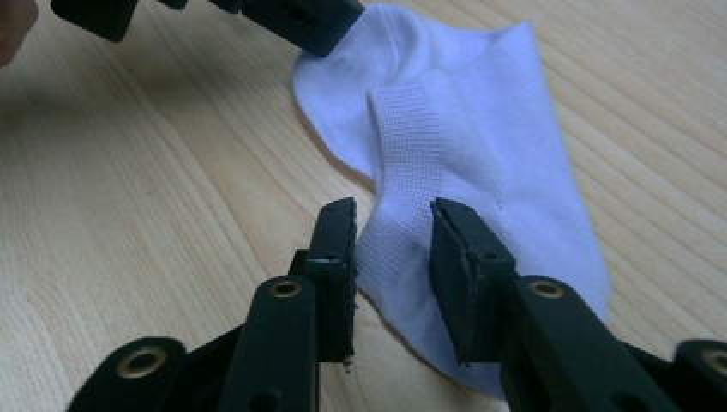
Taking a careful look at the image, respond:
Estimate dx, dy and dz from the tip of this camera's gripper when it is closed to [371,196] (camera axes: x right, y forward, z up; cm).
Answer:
(-0.6, 1.5, 1.0)

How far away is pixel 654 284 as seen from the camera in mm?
109

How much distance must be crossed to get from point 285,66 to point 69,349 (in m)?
0.125

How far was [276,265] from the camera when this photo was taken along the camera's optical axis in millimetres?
118

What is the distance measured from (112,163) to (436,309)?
128 mm

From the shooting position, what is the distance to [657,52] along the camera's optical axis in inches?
5.88

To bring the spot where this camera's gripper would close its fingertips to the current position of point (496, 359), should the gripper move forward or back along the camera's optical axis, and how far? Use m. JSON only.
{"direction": "back", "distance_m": 0.040}

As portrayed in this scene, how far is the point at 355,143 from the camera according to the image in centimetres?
13.1

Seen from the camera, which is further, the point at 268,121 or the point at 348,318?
the point at 268,121

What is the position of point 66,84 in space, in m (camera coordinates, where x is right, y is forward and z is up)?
(-0.128, 0.159, 0.052)

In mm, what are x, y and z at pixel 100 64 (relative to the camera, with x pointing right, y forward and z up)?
(-116, 163, 62)

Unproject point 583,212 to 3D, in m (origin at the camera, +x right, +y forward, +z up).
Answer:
(0.067, 0.112, -0.002)

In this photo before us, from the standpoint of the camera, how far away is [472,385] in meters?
0.086

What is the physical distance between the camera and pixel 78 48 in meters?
0.169

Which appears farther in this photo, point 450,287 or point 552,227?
point 552,227

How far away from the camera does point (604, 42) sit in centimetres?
15.3

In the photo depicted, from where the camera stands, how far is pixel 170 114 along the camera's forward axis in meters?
0.148

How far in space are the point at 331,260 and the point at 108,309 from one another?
87 millimetres

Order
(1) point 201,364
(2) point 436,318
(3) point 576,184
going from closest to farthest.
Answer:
(1) point 201,364
(2) point 436,318
(3) point 576,184

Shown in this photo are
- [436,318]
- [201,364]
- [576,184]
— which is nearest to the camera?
[201,364]

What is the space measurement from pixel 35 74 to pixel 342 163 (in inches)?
5.74

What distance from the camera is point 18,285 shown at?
12.0 centimetres

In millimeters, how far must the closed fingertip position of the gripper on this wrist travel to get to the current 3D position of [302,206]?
33

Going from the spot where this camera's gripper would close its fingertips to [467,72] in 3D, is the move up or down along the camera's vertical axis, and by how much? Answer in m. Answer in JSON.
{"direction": "up", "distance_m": 0.051}

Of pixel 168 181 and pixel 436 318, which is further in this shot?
pixel 168 181

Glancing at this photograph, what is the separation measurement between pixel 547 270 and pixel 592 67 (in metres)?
0.096

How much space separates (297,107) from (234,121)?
25mm
